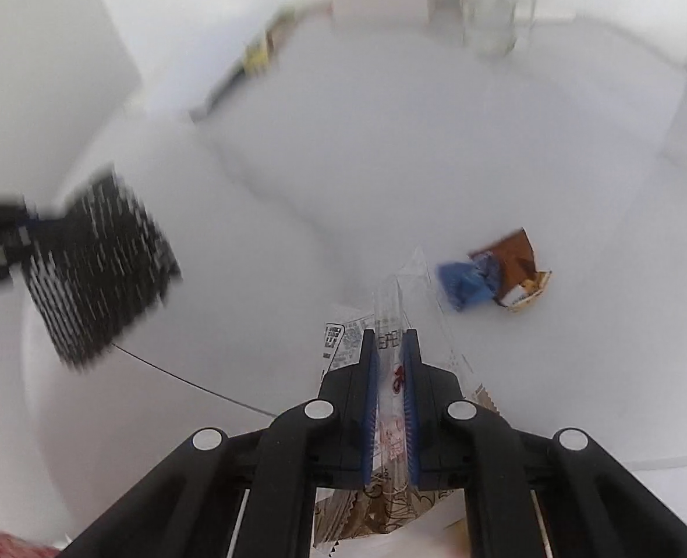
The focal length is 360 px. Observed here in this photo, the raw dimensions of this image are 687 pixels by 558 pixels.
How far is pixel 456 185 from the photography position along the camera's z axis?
33.5 centimetres

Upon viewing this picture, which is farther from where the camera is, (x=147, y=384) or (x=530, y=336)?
(x=147, y=384)

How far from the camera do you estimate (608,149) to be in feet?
1.029

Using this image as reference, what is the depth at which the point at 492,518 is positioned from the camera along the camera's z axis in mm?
45

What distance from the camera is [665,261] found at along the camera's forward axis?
0.781 ft

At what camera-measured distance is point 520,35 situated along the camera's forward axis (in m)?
0.410

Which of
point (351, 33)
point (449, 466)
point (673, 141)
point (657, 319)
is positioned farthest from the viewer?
point (351, 33)

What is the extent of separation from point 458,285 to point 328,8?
2.476 feet

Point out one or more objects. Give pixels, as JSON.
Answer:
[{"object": "clear plastic wrapper", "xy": [399, 299]}]

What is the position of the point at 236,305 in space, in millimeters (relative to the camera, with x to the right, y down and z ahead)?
(-100, 25, 325)

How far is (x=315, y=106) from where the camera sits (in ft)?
1.499

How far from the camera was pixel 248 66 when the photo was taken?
0.558 m

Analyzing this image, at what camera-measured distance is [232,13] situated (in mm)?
714

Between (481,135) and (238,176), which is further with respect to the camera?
(238,176)

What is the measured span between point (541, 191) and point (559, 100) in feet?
0.608

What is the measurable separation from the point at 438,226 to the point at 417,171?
75 millimetres

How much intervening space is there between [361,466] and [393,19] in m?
0.727

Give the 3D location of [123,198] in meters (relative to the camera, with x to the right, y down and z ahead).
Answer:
(-0.162, -0.054, 0.220)
